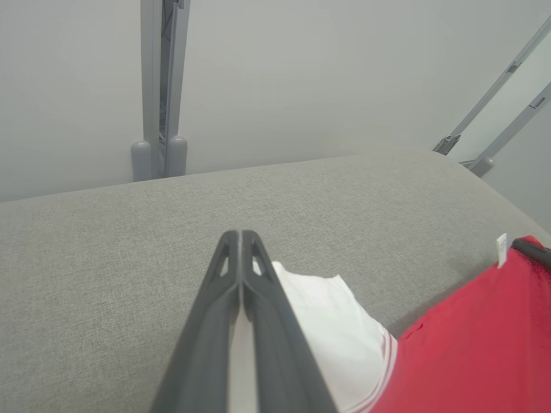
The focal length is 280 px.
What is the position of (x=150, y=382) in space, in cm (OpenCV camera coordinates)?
(-8.1, 11.4, 17.5)

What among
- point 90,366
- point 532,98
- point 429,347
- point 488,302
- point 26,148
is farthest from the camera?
point 532,98

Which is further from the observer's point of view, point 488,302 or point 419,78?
point 419,78

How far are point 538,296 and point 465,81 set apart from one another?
31.55 inches

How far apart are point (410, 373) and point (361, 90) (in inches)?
26.30

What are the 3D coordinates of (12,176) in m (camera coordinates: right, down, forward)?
(-0.470, -0.053, 0.451)

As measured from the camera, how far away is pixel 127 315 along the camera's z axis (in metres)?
0.200

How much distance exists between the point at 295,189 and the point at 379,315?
7.00 inches

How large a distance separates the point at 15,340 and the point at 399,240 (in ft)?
1.225

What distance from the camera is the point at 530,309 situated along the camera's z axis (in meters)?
0.299

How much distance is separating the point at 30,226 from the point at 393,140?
0.980 m

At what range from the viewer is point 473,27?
0.737 metres

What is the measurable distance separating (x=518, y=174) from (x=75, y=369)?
1.209 meters

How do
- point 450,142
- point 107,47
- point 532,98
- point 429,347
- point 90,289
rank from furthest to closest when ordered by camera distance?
1. point 450,142
2. point 532,98
3. point 107,47
4. point 429,347
5. point 90,289

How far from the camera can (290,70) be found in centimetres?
59.5

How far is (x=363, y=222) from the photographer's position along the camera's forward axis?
1.186ft

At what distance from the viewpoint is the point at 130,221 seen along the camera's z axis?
0.268 metres

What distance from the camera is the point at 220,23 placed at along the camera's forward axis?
0.459m

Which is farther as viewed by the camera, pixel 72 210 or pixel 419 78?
pixel 419 78

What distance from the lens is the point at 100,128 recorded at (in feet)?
1.553

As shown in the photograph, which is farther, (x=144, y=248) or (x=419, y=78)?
(x=419, y=78)

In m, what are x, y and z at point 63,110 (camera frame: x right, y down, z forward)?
(-0.345, -0.156, 0.420)

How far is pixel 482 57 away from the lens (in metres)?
0.839
